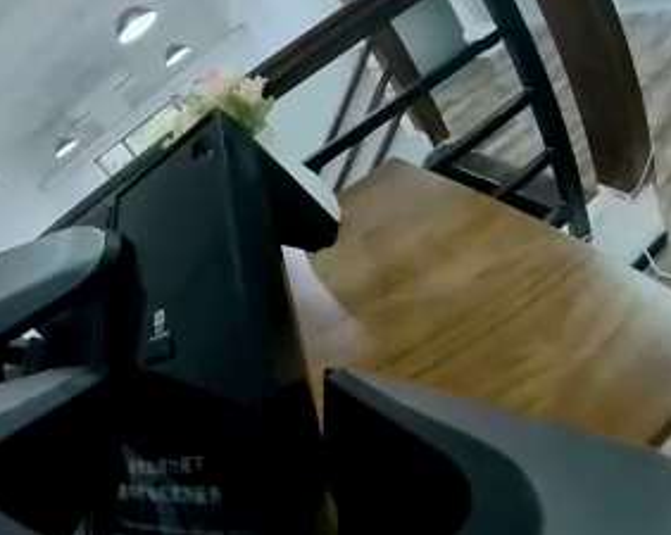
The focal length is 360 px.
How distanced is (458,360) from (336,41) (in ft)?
2.324

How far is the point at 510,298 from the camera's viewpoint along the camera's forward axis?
38.7 centimetres

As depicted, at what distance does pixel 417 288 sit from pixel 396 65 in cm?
229.8

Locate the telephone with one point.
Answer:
(201,362)

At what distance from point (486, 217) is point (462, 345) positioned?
0.200 meters

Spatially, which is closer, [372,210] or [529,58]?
[372,210]

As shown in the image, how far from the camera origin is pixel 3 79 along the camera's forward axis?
11.006ft

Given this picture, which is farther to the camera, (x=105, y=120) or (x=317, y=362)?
(x=105, y=120)

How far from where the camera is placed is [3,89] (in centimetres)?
352.7

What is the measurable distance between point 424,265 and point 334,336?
15.0 cm

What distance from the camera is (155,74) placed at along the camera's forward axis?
17.509ft

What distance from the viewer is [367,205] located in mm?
692

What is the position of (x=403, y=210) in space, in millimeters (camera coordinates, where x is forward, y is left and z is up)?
(616, -115, 93)

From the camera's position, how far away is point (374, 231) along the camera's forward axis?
61.8cm

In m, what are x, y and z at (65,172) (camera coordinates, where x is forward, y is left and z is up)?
(5.587, 5.288, 1.780)

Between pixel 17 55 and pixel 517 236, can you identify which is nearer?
pixel 517 236

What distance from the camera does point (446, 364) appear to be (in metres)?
0.371

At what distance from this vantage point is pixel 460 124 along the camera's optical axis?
9.078ft
